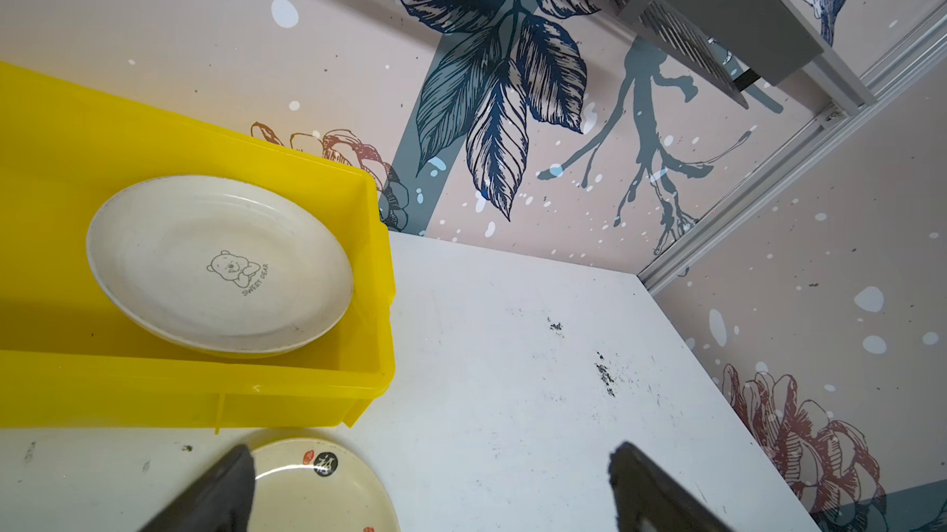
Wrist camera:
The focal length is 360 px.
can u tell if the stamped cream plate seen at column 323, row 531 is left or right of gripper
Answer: Left, that's it.
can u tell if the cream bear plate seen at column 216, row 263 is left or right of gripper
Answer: Left, that's it.
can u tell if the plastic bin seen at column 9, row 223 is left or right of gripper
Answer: Left, that's it.
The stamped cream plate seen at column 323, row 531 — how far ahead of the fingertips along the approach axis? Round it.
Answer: Approximately 3 in.
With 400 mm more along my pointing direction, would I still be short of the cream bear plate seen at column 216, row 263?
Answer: No
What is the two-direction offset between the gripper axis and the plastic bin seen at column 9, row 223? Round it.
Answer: The alignment correction needed for the plastic bin seen at column 9, row 223 in the gripper's frame is 13 in left and 1 in down.
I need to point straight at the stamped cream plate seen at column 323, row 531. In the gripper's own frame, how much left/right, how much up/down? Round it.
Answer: It's 3 in left and 8 in down.
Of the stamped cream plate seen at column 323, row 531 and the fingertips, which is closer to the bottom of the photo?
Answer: The stamped cream plate seen at column 323, row 531 is nearer the bottom of the photo than the fingertips.
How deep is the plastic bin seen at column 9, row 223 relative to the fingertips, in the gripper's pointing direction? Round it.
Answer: About 9 in, forward only.
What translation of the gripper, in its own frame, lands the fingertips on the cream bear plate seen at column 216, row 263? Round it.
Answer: It's 7 in left, 2 in down and 8 in forward in the gripper's frame.
